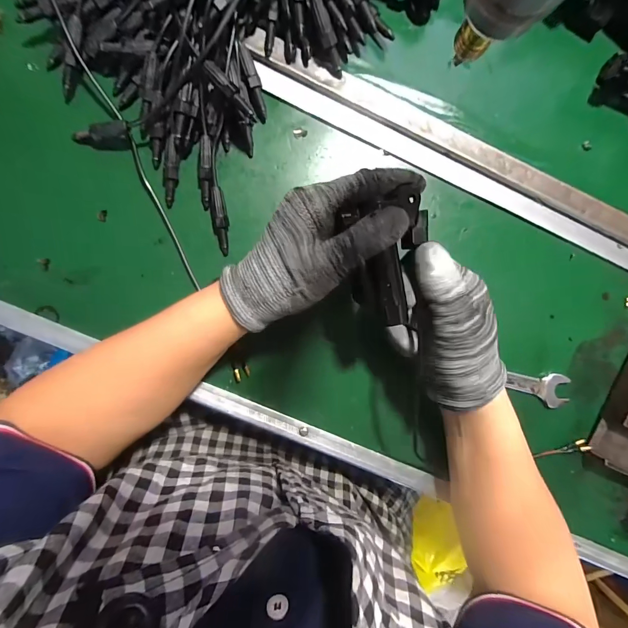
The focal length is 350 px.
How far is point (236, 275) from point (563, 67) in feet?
1.137

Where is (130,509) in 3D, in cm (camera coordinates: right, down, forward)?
(-10.5, 11.1, 19.8)

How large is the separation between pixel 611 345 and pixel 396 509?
0.912ft

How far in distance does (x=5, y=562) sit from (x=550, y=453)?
1.284ft

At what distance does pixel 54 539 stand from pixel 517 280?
372 mm

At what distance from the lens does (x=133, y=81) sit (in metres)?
0.278

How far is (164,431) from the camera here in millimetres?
375

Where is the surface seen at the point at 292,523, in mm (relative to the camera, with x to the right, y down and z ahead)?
(-12, 114, 189)

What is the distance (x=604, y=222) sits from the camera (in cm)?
31.0

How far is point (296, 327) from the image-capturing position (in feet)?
1.010

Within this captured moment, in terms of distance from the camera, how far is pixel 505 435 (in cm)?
25.4

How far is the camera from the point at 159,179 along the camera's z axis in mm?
291

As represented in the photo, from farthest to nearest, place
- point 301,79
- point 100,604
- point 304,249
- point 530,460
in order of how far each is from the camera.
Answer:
1. point 301,79
2. point 530,460
3. point 304,249
4. point 100,604

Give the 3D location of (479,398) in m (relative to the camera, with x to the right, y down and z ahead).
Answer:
(0.112, 0.057, 0.234)

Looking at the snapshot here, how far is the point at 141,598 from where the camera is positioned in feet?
0.477

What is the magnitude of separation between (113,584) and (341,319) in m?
0.224

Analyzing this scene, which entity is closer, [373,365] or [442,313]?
[442,313]

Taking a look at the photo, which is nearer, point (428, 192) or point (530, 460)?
point (530, 460)

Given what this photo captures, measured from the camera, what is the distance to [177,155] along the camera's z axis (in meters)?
0.278

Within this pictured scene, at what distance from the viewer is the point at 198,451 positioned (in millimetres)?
337

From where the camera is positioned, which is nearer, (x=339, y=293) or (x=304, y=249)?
(x=304, y=249)

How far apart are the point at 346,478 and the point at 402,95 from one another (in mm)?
369

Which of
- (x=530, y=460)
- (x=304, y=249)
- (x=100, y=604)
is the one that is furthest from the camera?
(x=530, y=460)
